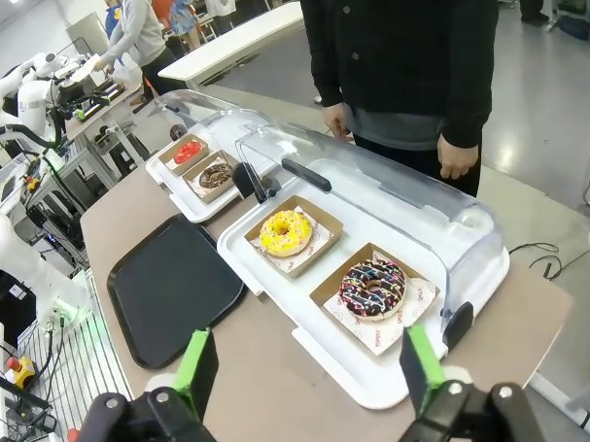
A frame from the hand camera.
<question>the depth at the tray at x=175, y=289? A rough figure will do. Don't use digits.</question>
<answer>Sixty-six centimetres</answer>
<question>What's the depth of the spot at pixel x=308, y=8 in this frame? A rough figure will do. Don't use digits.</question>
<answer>Seventy centimetres</answer>
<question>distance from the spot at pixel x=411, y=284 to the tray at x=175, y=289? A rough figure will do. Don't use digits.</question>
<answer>Forty-four centimetres</answer>
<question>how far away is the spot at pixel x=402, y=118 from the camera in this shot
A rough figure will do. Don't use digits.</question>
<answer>Seventy-three centimetres</answer>
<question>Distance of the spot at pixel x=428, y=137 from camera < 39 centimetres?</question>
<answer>No</answer>
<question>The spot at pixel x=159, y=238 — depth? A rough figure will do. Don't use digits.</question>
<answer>Seventy-nine centimetres</answer>
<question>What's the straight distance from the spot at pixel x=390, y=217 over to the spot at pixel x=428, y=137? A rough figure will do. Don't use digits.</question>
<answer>Forty-four centimetres</answer>
